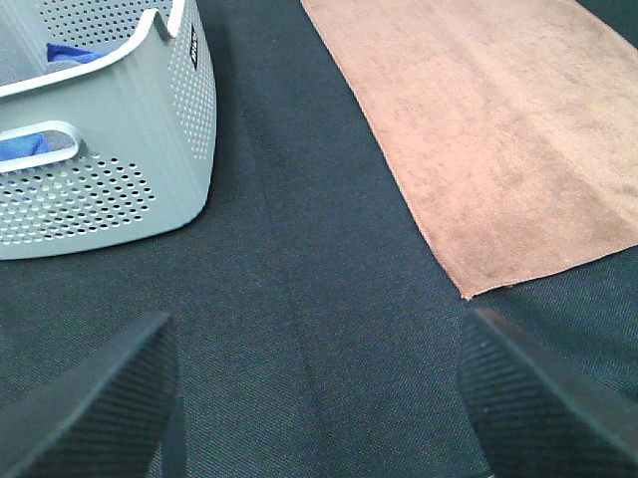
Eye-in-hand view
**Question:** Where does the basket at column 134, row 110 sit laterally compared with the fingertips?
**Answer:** left by 0.118 m

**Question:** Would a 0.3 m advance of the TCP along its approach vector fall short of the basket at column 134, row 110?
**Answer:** no

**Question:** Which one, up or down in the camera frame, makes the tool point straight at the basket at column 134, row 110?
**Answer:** up

